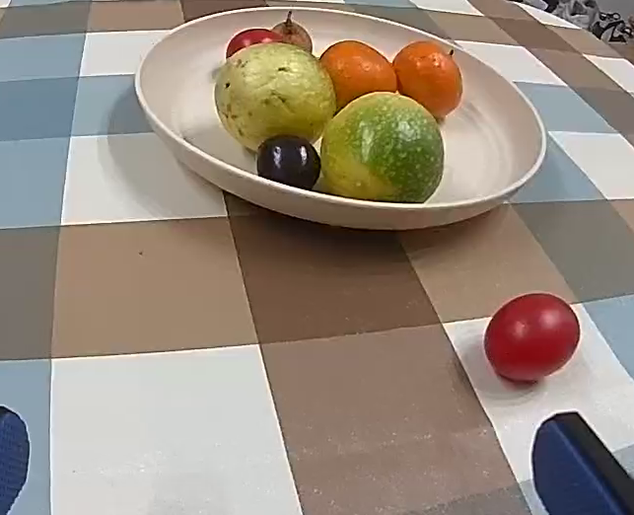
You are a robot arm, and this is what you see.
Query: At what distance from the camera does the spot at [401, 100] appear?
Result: It's roughly 0.222 m from the lens.
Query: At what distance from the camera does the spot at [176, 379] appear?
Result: It's roughly 0.178 m from the lens.
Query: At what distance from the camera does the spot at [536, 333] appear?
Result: It's roughly 0.180 m from the lens.
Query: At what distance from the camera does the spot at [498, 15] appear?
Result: It's roughly 0.501 m from the lens.
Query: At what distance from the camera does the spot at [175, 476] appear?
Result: It's roughly 0.154 m from the lens.
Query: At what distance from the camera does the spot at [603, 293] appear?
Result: It's roughly 0.238 m from the lens.
